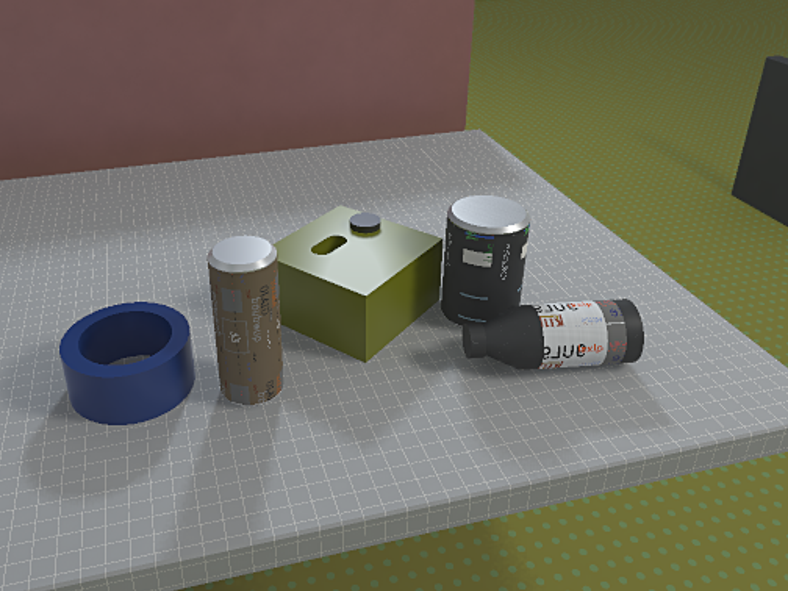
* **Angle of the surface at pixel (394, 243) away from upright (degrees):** 90 deg
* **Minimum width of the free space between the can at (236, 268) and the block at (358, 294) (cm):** 6 cm
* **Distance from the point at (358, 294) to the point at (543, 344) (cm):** 16 cm
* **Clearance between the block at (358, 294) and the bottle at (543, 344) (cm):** 6 cm
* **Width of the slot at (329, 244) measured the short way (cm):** 2 cm
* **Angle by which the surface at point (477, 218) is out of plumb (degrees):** 89 deg
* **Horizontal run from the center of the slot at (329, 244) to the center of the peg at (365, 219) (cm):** 5 cm
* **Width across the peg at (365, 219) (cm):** 3 cm
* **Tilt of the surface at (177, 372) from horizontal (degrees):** 90 deg
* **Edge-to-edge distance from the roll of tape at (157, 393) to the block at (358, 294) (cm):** 9 cm
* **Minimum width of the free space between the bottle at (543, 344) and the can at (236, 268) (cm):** 16 cm
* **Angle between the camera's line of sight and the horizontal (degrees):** 33 deg
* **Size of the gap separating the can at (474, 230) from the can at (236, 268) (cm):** 17 cm
